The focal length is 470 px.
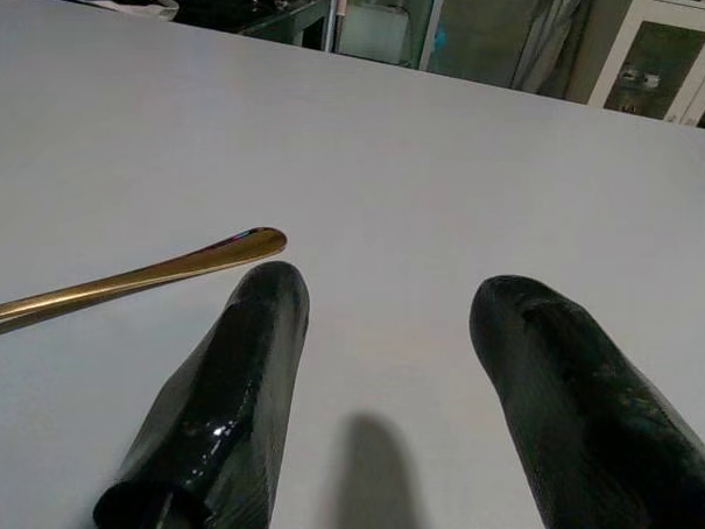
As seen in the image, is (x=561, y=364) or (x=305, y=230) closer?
(x=561, y=364)

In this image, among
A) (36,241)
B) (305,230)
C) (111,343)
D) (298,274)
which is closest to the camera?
(298,274)

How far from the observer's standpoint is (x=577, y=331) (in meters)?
0.072

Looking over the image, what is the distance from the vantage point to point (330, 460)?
0.119m

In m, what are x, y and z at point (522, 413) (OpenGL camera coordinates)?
(0.029, -0.025, -0.079)

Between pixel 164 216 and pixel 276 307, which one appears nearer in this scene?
pixel 276 307

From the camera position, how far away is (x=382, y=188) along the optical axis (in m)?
0.262

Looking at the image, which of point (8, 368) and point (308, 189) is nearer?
point (8, 368)

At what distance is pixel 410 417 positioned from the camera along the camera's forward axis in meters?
0.133

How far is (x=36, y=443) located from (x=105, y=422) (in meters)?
0.014

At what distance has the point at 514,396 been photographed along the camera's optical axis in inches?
3.25

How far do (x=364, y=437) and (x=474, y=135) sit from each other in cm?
31.1

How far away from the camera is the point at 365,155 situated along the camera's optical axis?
11.86 inches

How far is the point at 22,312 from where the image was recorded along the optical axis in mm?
143

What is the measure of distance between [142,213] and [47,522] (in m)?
0.127

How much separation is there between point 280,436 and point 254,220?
141mm

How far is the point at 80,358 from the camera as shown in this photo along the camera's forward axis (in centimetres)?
13.3

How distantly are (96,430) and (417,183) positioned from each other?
210mm

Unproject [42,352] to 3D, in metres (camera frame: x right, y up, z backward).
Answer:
(-0.087, -0.025, -0.132)

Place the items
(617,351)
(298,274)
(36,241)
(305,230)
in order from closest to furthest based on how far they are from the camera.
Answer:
1. (617,351)
2. (298,274)
3. (36,241)
4. (305,230)

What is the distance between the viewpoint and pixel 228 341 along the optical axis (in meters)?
0.068

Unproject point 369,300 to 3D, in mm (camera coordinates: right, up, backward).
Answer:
(6, -13, -174)

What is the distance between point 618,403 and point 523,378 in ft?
0.061
